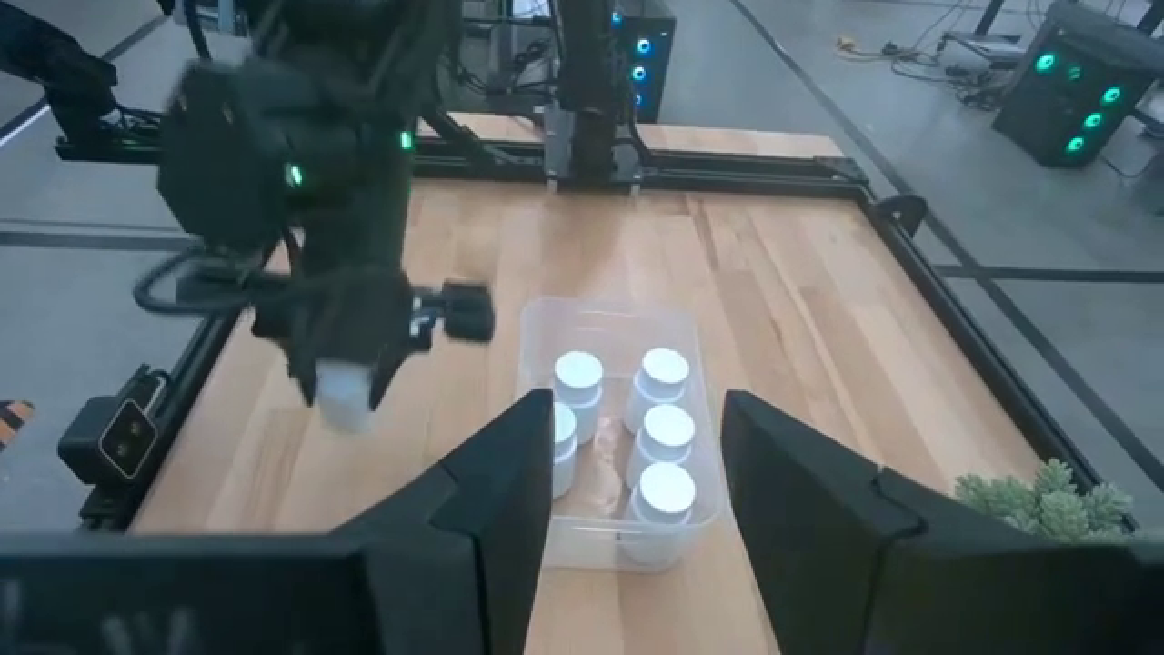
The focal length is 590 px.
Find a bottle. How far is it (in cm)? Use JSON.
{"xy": [661, 379], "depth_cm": 43.9}
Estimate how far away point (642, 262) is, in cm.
66.1
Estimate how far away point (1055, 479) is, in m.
0.34
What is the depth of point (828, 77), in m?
3.73
